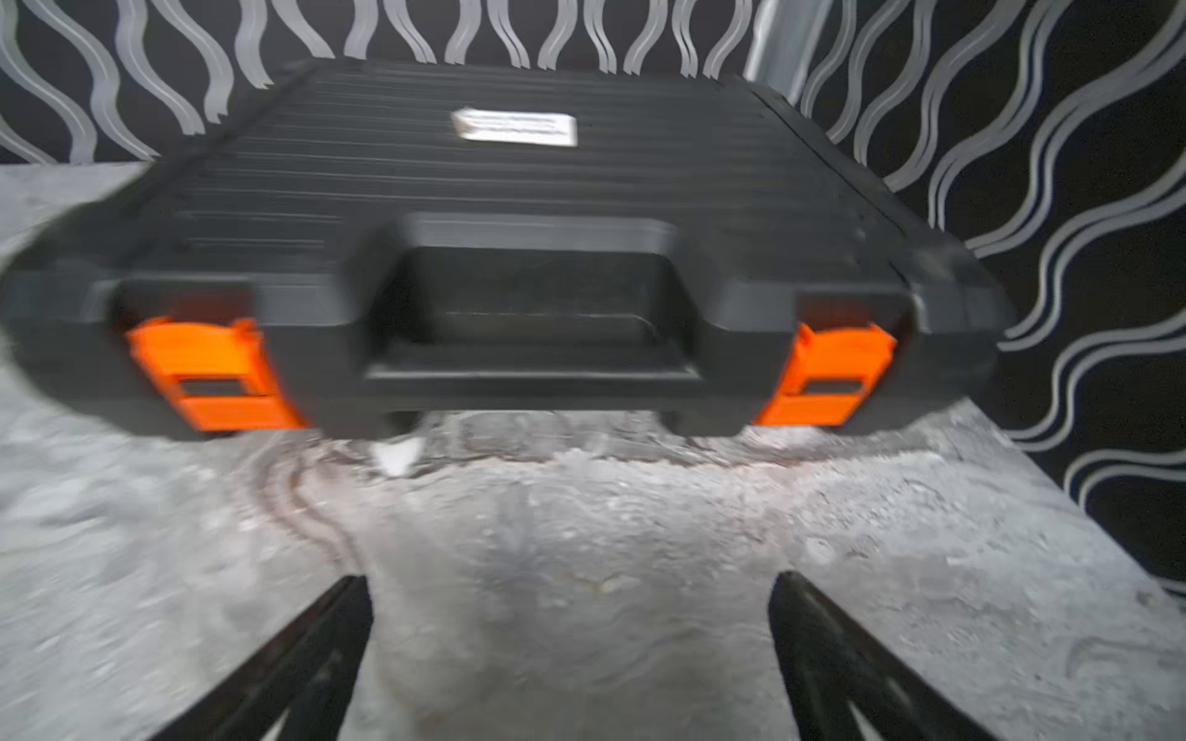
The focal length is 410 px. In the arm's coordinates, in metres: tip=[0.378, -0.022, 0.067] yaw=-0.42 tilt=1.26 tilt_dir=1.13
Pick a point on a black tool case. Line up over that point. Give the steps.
Black tool case: at (434, 271)
Going straight down, the gripper lands at: (566, 664)
Gap right in the picture ≈ -0.061 m
Gap up in the picture ≈ 0.117 m
Picture right, in the arm's axes = (cos(yaw), sin(yaw)) = (cos(-0.42), sin(-0.42)) = (0.913, -0.408)
Picture up, in the arm's axes = (-sin(yaw), cos(yaw)) = (0.408, 0.913)
Move = gap right · picture right + gap up · picture up = -0.061 · (0.913, -0.408) + 0.117 · (0.408, 0.913) = (-0.008, 0.132) m
Goal = tip + move = (0.378, -0.022) + (-0.008, 0.132) = (0.370, 0.110) m
Length of the move = √((-0.008)² + 0.132²) = 0.132 m
Lined up to begin with (within 0.02 m)? 0.132 ≥ 0.02, so no
